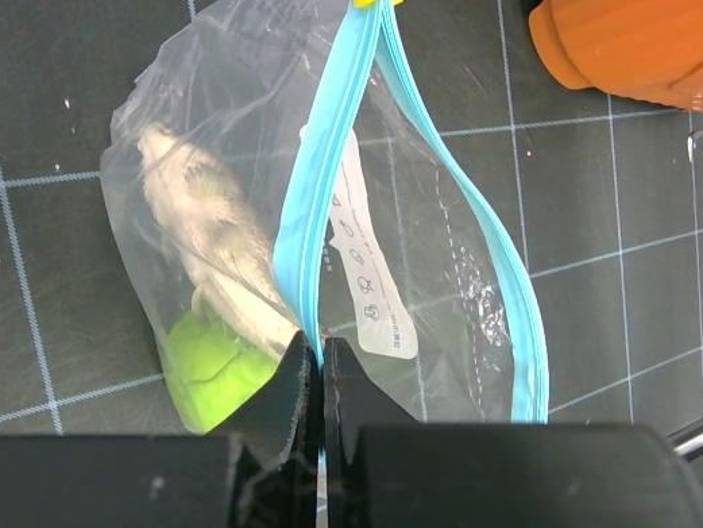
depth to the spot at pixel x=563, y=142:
40.4 cm
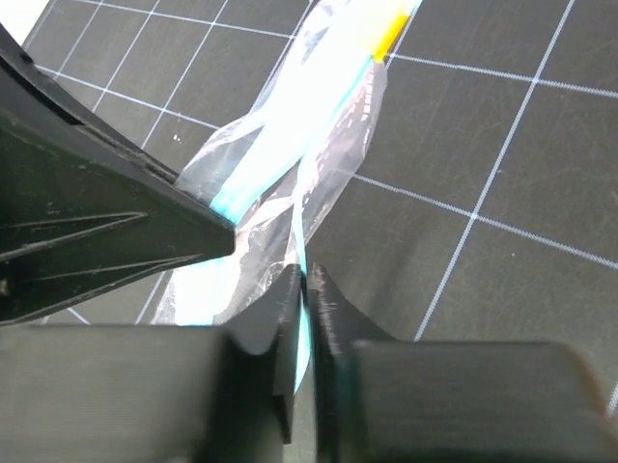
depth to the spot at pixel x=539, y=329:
22.1 cm
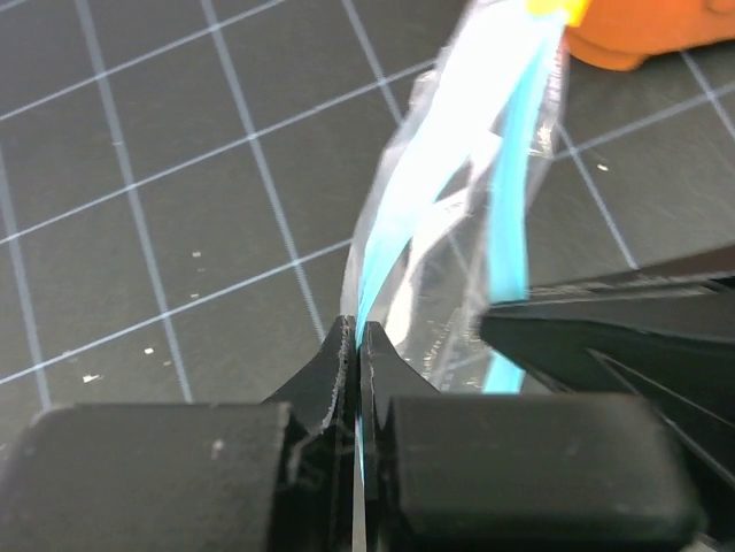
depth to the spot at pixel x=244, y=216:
33.5 cm
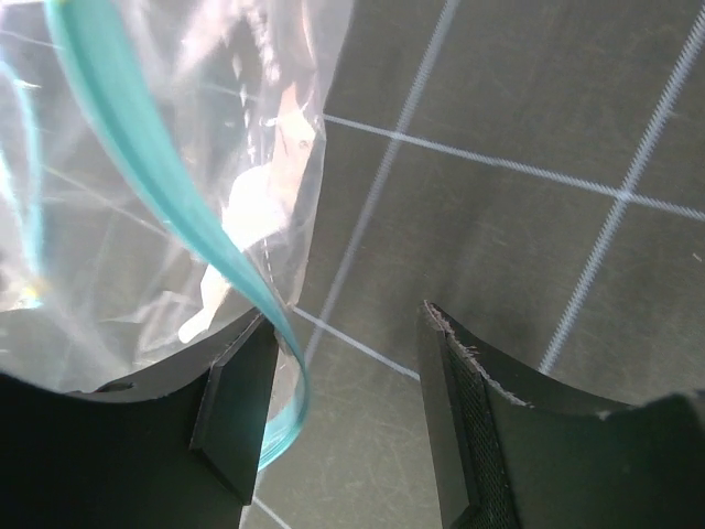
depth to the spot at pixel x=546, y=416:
5.1 cm
